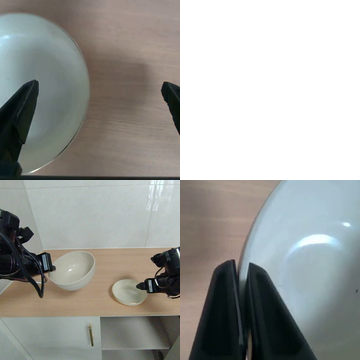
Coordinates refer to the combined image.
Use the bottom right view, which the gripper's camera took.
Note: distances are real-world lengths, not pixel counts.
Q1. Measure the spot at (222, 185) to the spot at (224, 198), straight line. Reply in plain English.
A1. Roughly 14 mm in a straight line.

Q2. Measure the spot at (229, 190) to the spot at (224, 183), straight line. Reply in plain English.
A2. Roughly 9 mm in a straight line.

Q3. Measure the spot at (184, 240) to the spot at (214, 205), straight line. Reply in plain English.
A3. Roughly 50 mm in a straight line.

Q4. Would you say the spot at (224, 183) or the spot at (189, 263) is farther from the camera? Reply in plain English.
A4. The spot at (224, 183) is more distant.

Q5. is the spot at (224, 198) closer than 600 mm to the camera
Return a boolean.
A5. True

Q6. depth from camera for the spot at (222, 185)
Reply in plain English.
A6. I'd estimate 287 mm.

